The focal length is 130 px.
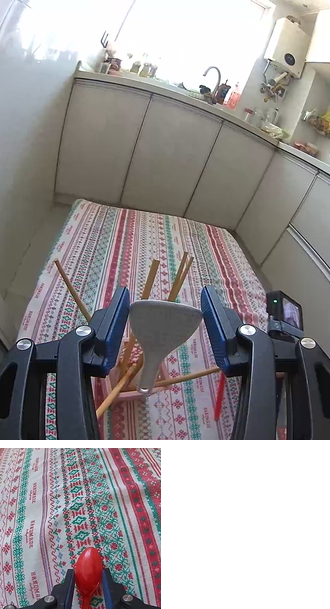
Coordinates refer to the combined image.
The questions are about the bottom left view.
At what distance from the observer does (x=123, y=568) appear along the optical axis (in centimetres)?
12.3

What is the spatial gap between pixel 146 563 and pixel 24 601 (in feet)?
0.50

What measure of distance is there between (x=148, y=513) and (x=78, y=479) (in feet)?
0.34

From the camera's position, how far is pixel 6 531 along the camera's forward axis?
0.19 meters

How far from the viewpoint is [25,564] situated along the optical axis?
6.22 inches

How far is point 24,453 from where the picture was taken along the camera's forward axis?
10.20 inches

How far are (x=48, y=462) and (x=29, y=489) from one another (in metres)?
0.06

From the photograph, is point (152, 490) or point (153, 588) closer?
point (153, 588)

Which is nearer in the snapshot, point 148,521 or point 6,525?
point 148,521

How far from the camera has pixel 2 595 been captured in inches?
6.09

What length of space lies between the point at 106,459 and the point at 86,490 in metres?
0.06

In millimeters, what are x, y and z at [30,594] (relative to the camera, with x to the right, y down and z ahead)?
(-63, 79, 143)

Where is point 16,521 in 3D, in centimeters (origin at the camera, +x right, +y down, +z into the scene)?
(-10.0, -1.2, 19.3)

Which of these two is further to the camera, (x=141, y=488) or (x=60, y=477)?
(x=60, y=477)

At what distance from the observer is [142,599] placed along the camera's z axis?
0.347 ft

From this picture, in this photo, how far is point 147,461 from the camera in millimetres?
157

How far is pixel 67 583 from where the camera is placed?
0.10 metres
